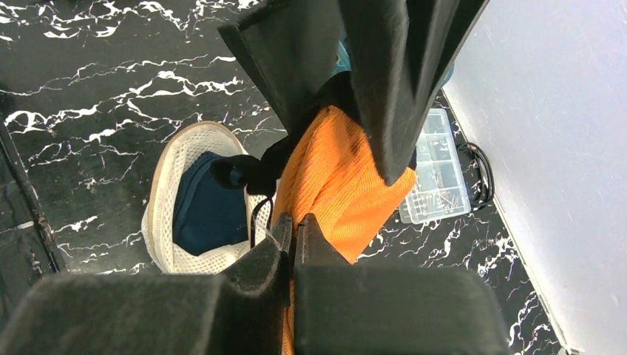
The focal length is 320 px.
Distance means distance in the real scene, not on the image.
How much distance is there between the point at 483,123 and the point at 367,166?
62.6 centimetres

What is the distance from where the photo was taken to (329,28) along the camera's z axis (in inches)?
6.44

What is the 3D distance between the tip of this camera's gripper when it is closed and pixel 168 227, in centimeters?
21.0

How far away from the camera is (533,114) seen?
0.58 meters

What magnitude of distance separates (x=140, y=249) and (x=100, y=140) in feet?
0.47

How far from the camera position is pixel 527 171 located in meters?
0.63

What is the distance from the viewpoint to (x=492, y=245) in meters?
0.64

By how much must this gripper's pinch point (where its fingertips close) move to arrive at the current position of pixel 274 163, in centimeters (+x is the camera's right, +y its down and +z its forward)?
(-1.7, -2.8, 4.9)

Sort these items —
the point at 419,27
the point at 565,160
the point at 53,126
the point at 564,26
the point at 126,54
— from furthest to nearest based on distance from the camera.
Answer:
the point at 565,160, the point at 564,26, the point at 126,54, the point at 53,126, the point at 419,27

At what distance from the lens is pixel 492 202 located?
0.67 meters

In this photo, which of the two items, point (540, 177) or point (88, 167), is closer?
point (88, 167)

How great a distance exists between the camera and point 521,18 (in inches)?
21.32

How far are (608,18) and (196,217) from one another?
63.2 cm

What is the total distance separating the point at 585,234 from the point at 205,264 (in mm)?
666

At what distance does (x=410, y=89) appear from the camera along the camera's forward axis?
12.0cm

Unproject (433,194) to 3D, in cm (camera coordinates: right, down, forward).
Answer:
(20.7, 2.3, 55.5)

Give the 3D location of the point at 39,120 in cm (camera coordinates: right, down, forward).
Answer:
(-32.0, -7.0, 36.9)

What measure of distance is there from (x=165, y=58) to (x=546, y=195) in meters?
0.71

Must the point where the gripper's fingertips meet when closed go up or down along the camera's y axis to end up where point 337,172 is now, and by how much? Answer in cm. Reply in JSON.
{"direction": "up", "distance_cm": 2.1}

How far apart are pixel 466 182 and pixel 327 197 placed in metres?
0.60

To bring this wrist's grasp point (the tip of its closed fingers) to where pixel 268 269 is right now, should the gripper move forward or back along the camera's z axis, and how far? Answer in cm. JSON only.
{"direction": "back", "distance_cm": 7.0}

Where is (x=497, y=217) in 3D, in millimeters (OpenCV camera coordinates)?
(385, 76, 669)

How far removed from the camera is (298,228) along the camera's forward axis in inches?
4.66

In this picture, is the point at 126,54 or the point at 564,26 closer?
the point at 126,54

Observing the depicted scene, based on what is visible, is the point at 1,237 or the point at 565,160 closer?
the point at 1,237

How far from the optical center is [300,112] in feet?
0.55

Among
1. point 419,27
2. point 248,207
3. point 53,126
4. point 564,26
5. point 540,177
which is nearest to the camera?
point 419,27
